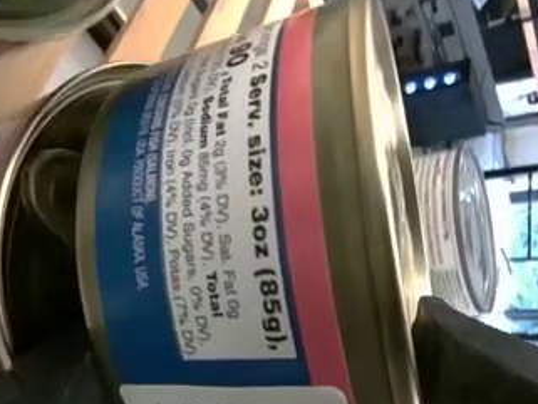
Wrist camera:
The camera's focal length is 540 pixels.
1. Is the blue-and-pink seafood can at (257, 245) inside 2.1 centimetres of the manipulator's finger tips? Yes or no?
no
